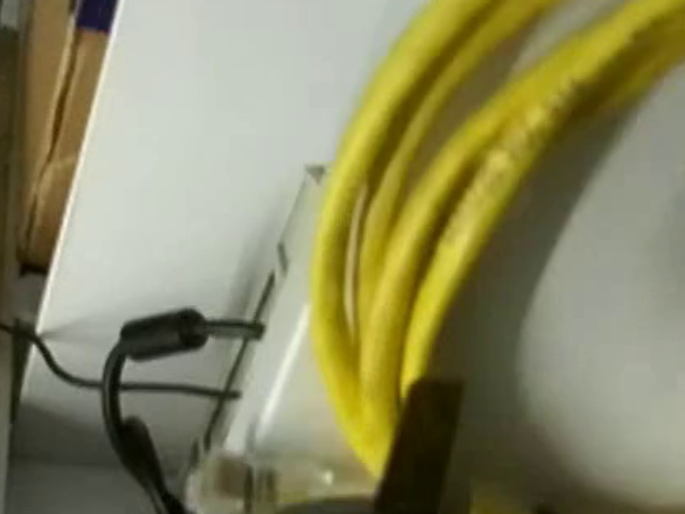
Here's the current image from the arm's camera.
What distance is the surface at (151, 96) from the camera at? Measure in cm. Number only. 51.1
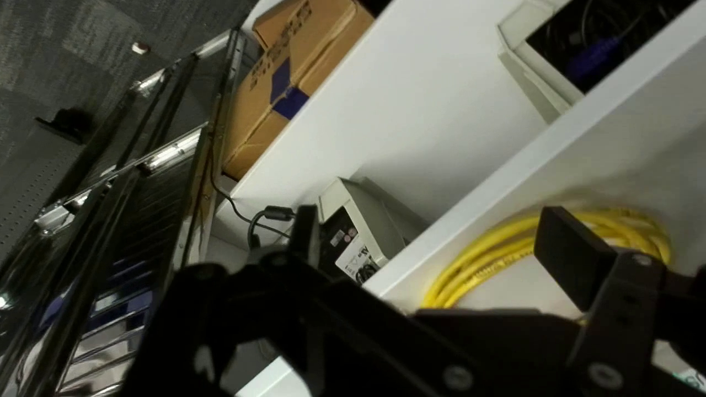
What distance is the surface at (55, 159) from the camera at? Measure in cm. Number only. 131.2
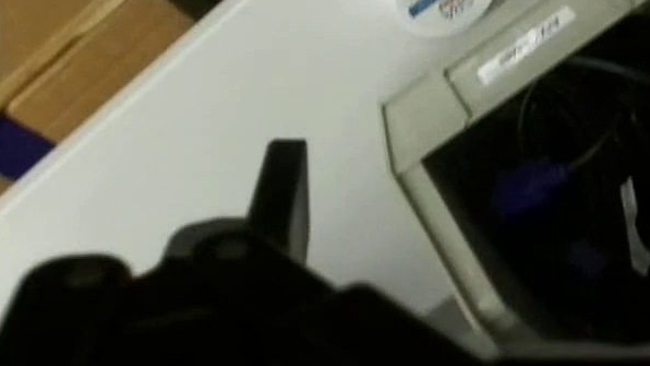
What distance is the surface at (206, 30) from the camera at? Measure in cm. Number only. 45.2
